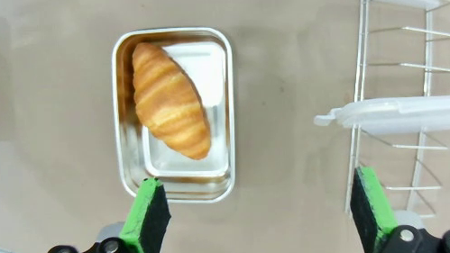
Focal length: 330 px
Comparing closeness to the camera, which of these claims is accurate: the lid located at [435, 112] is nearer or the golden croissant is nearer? the lid is nearer
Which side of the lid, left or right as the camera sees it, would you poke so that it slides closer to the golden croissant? right
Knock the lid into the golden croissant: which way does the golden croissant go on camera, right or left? left
